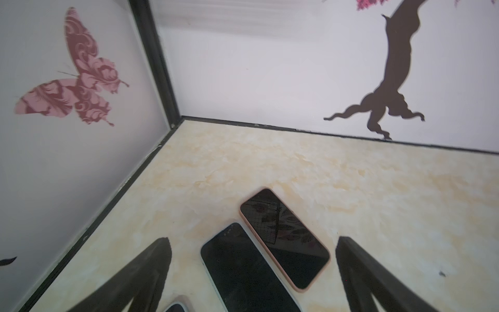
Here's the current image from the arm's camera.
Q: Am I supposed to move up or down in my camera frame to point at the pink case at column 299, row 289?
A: down
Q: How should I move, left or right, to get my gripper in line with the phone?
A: right
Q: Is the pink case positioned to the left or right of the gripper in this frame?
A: right
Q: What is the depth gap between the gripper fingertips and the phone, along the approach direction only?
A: ~12.1cm
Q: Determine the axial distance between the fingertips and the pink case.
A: ~6.3cm
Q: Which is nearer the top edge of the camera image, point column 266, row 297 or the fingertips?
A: the fingertips
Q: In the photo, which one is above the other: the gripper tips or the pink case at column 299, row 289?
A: the gripper tips
